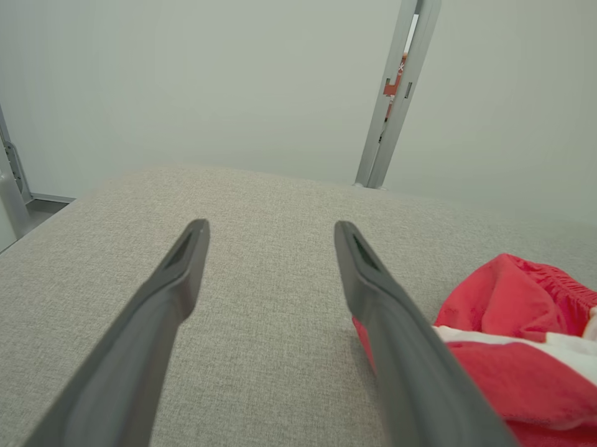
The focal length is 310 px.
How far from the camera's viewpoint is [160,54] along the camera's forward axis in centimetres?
65.2

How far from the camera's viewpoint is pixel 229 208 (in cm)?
36.8

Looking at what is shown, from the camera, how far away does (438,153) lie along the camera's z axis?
2.561 ft

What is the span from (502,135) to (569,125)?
14.9 cm

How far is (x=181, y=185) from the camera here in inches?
16.08

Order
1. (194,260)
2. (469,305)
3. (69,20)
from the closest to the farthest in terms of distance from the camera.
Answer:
(194,260) < (469,305) < (69,20)

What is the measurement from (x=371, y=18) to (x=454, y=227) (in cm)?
48.5

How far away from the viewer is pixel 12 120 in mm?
714

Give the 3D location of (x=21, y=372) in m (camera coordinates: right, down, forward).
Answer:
(-0.180, 0.099, 0.174)

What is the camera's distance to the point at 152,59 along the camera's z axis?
2.155ft

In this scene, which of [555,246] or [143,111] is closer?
[555,246]

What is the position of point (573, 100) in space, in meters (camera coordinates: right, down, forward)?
(0.611, -0.274, 0.712)

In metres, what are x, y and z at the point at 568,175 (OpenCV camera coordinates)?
(0.670, -0.120, 0.806)

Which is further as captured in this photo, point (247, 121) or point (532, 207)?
point (532, 207)

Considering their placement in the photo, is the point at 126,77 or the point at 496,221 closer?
the point at 496,221

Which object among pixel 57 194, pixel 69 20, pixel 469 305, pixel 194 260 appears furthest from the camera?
pixel 57 194

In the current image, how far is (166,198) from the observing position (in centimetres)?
37.2

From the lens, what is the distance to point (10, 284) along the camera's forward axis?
0.759 feet

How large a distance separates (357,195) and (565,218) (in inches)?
29.65

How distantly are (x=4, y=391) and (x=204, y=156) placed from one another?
2.245ft

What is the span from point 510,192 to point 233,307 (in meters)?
0.85

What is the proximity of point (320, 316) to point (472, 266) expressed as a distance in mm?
187

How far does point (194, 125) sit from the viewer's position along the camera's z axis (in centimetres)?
73.9
